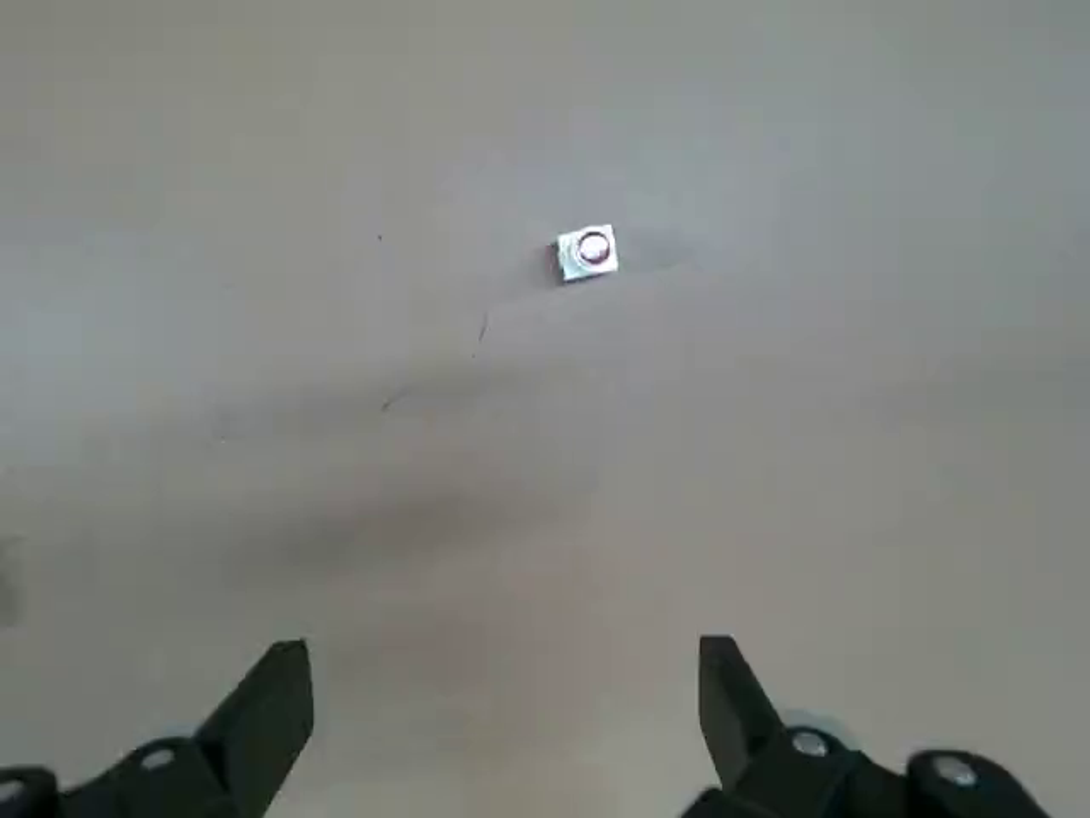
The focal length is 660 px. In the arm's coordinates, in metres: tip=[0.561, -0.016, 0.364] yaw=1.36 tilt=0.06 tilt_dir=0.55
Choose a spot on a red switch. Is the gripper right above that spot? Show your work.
Red switch: pixel (588, 253)
Going straight down, the gripper lands at: (517, 407)
Gap right in the image ≈ 0.049 m
Gap up in the image ≈ 0.113 m
Image right, in the arm's axes = (cos(yaw), sin(yaw)) = (cos(1.36), sin(1.36)) = (0.209, 0.978)
Image up, in the arm's axes = (-sin(yaw), cos(yaw)) = (-0.978, 0.209)
Move = gap right × image right + gap up × image up = 0.049 × (0.209, 0.978) + 0.113 × (-0.978, 0.209) = (-0.100, 0.072) m
Target = tip + move = (0.561, -0.016) + (-0.100, 0.072) = (0.461, 0.056) m
Length of the move = √((-0.100)² + 0.072²) = 0.123 m
Lined up (within 0.02 m)? 0.123 ≥ 0.02, so no
